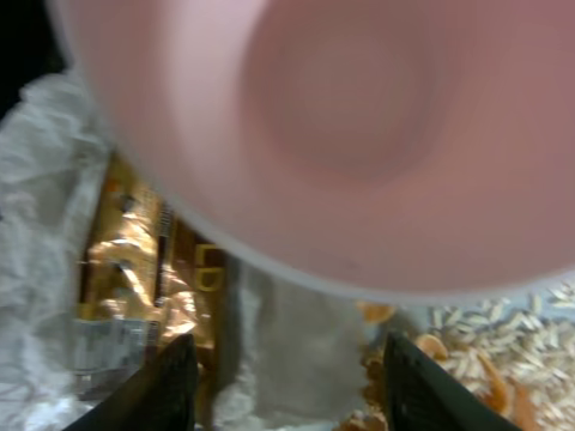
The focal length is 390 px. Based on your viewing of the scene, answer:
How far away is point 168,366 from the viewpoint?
2.97 inches

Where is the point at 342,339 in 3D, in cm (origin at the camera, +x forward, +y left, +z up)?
(11.9, -1.7, -3.8)

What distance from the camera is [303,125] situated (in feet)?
0.379

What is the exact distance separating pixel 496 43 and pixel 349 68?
0.044m

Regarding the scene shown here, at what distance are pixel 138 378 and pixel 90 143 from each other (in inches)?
2.66

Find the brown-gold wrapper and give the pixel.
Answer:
(143, 259)

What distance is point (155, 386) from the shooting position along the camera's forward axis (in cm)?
6.8

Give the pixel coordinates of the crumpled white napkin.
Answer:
(23, 269)

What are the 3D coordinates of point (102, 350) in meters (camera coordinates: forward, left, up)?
(0.102, 0.048, -0.035)

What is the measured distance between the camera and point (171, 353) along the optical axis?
81 mm

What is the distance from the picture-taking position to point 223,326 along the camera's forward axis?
108mm

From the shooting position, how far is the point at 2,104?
0.121m

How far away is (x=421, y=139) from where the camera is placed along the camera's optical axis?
0.379 feet

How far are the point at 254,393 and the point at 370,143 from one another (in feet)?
0.267

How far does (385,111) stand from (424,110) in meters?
0.012

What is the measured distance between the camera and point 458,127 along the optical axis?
11.6 centimetres
